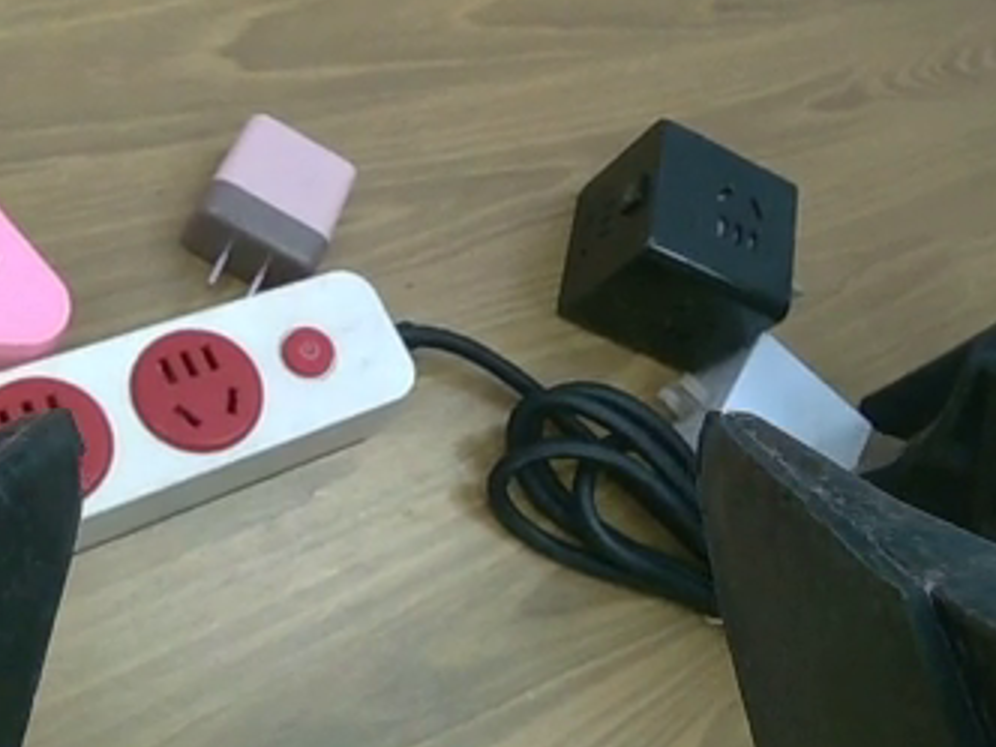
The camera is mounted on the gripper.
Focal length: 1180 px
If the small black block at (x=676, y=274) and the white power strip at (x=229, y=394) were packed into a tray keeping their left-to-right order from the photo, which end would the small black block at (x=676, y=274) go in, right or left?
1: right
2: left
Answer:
1
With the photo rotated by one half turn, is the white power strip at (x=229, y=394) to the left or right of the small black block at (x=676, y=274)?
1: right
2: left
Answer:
1
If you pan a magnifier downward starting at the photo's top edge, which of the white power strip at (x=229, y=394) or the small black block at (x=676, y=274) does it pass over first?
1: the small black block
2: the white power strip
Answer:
1
